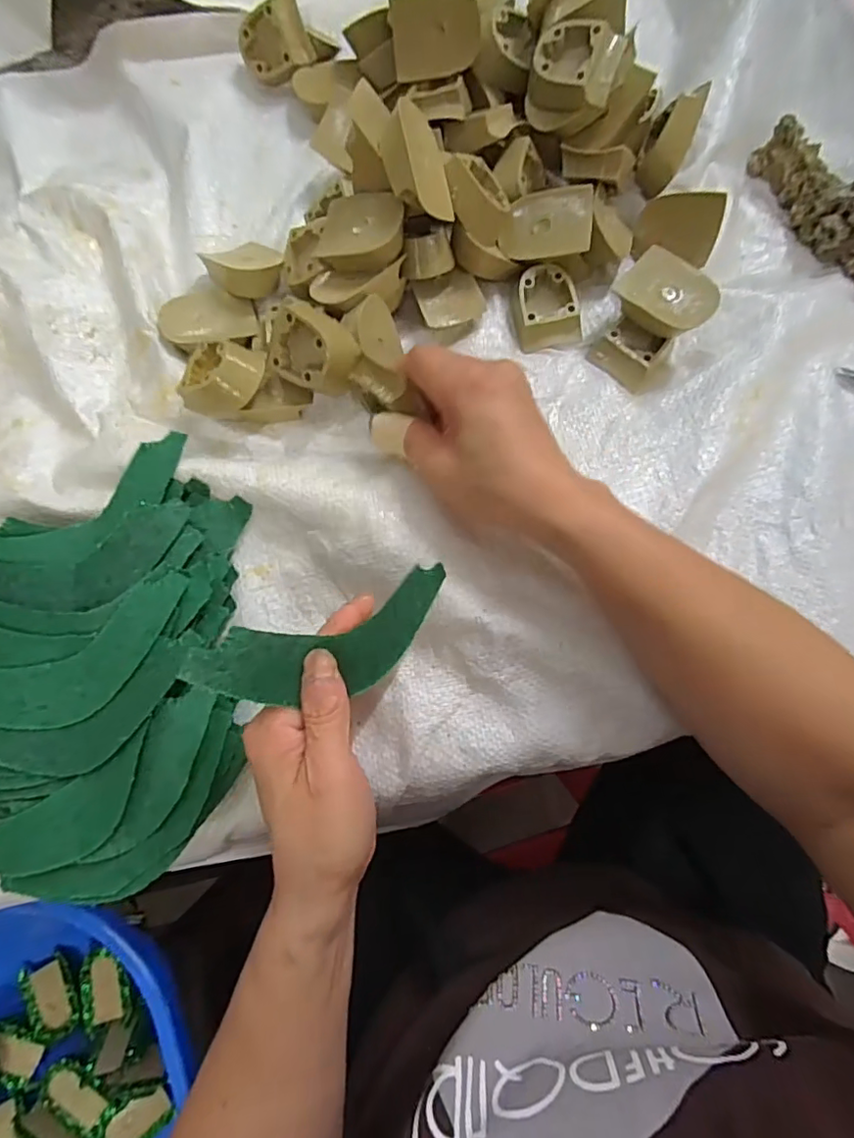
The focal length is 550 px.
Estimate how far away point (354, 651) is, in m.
0.25
